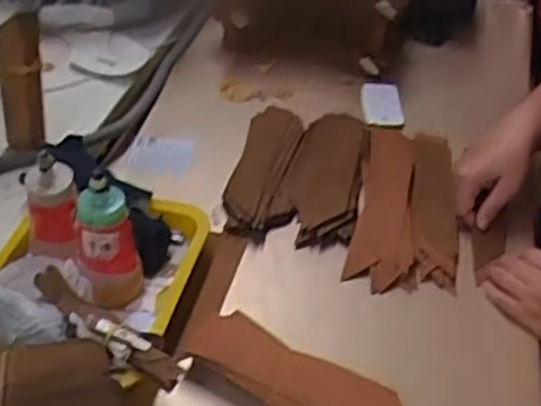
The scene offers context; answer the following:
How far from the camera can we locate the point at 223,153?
1287mm

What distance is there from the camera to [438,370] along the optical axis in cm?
74.4

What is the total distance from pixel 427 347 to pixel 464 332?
5.1 centimetres

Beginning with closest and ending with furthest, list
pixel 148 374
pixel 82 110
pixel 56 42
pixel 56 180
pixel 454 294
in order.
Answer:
1. pixel 148 374
2. pixel 56 180
3. pixel 454 294
4. pixel 82 110
5. pixel 56 42

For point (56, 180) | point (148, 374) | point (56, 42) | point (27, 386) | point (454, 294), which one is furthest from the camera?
point (56, 42)

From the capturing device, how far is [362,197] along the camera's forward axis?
0.934 metres

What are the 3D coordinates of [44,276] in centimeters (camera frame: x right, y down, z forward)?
(-21.1, 6.8, 71.0)

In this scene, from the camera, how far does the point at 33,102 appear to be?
872mm

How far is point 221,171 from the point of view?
4.401 feet

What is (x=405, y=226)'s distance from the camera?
0.886 m

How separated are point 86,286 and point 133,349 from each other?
0.100 meters

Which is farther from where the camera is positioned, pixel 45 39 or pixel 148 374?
pixel 45 39

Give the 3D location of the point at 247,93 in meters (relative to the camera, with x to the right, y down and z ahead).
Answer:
(-0.033, -0.157, 1.104)

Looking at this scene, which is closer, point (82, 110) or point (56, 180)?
point (56, 180)

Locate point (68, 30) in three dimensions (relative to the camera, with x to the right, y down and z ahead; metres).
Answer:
(-0.306, -0.262, 1.154)

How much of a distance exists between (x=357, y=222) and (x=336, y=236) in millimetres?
30

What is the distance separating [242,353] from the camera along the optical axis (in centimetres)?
71.9

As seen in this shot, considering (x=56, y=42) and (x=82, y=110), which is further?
(x=56, y=42)

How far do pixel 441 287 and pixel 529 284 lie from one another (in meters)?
0.091

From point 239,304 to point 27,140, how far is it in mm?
337

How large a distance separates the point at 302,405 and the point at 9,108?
0.478 m

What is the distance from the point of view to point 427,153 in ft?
3.313

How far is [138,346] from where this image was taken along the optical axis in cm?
68.4
